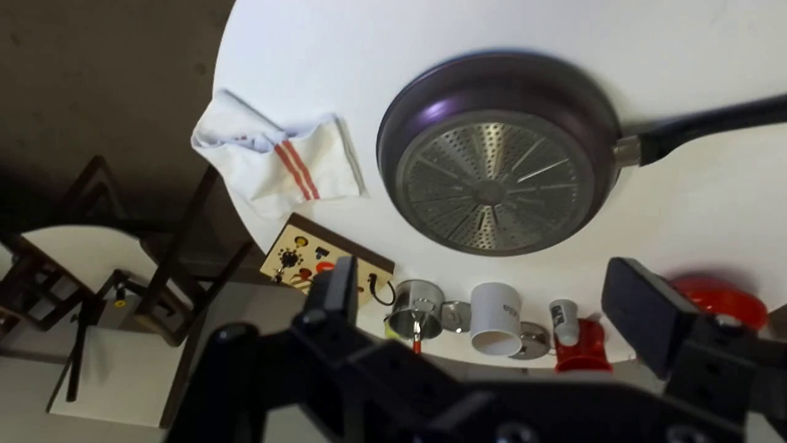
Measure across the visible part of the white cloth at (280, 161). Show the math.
True span ≈ 23.5 cm
Opposite edges: (191, 141), (359, 180)
Apparent span = sqrt((359 - 191)^2 + (180 - 141)^2) = 172 px
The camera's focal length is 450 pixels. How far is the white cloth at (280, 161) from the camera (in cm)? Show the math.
Distance from the camera = focal length * true span / apparent span = 450 * 23.5 / 172 = 61.5 cm
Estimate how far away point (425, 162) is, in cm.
54.1
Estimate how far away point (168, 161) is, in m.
1.671
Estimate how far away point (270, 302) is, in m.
2.009
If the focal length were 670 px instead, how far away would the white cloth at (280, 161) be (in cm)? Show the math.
Distance from the camera = focal length * true span / apparent span = 670 * 23.5 / 172 = 91.5 cm
